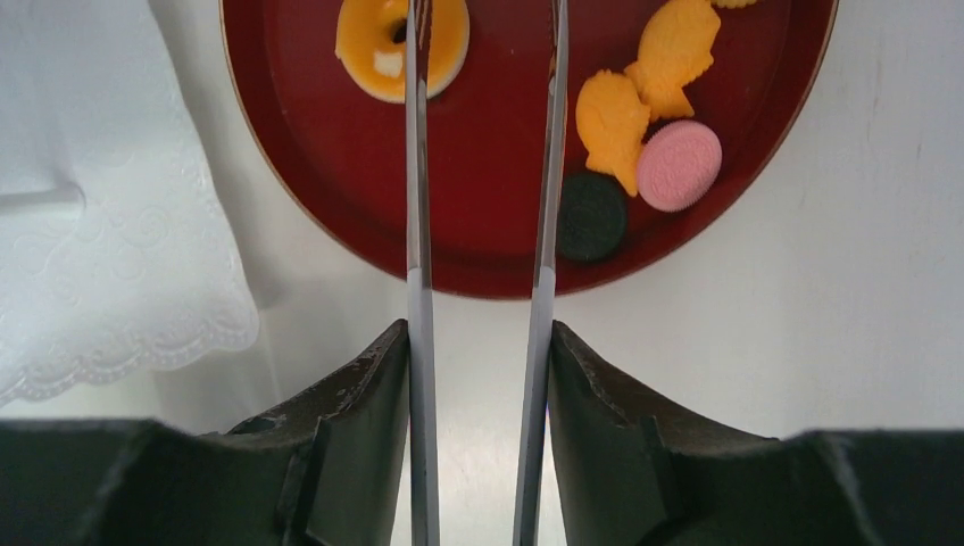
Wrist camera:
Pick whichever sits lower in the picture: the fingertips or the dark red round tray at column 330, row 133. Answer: The fingertips.
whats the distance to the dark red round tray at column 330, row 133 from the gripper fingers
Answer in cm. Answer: ~19.2 cm.
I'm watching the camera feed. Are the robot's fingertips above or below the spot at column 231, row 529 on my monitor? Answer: Above.
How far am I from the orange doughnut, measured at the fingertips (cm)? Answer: ~17.2 cm.
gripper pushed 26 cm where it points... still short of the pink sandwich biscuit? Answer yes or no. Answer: No.
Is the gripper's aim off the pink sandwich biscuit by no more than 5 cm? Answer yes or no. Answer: No.
